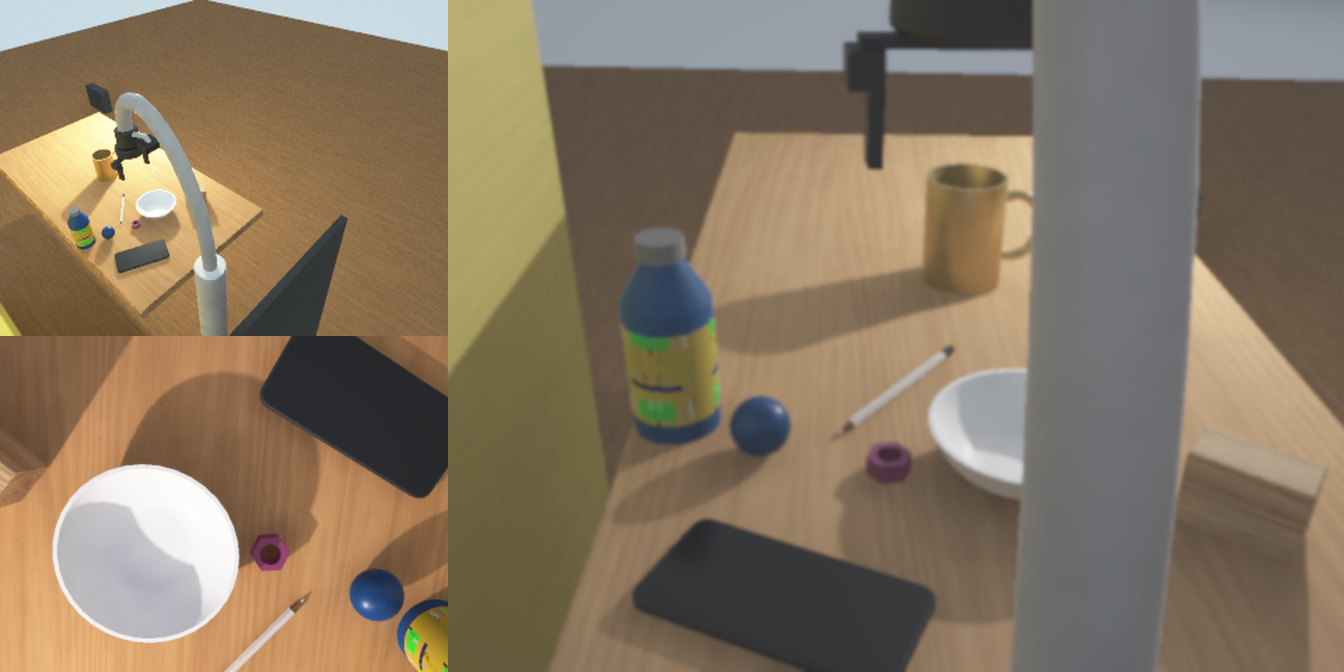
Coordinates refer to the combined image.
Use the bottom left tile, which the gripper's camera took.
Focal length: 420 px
What depth does the camera see the bowl at 145,552 at? Reply in plain English.
Approximately 324 mm.

Say whether the nut at 274,561 is located less than 180 mm from the camera that shot this.
No

Depth estimate for the ball at 377,594, please. Reply in plain English.
The camera is 293 mm from the ball at 377,594.

Depth reading at the phone at 366,405? Reply in plain English.
The depth is 300 mm.

How much distance lies between the pencil at 240,661 and the nut at 274,561, point to point? Reply in plain English.
Around 89 mm.

